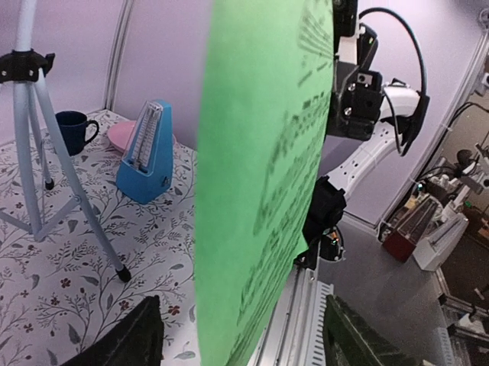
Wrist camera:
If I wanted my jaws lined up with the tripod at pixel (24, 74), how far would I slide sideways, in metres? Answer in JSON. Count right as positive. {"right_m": -0.220}
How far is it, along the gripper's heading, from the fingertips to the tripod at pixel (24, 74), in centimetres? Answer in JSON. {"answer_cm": 14.9}
